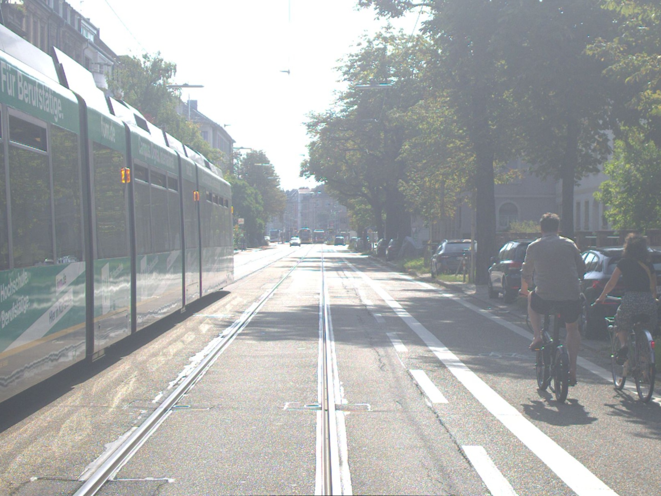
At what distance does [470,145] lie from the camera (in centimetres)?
4124

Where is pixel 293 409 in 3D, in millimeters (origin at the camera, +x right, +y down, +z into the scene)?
(-337, 1456, 12830)

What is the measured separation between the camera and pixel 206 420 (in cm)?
1194

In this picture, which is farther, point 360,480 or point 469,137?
point 469,137

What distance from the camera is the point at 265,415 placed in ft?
40.7

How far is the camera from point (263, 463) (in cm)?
968

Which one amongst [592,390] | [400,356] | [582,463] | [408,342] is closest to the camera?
[582,463]

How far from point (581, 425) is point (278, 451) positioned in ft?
10.7

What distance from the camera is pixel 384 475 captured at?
9.26 metres

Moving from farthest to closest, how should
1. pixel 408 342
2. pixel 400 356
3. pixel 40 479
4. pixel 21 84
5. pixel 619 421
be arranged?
pixel 408 342
pixel 400 356
pixel 619 421
pixel 21 84
pixel 40 479

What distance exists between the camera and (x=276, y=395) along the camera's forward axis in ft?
45.1

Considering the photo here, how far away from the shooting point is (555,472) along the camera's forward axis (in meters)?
9.47

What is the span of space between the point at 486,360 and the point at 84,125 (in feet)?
22.7

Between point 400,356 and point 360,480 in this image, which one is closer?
point 360,480

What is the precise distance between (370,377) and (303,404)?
9.28 feet

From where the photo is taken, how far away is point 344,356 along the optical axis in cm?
1858

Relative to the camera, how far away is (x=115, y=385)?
47.5 ft

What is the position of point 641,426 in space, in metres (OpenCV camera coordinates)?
(2.72, 1.55, 12.36)

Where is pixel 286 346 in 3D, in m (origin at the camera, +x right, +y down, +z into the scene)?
(-0.62, 1.38, 20.01)

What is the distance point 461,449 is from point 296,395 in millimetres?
3575

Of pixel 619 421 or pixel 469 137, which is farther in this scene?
pixel 469 137

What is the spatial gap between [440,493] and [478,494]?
240 millimetres

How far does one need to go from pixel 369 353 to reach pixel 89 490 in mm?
10441
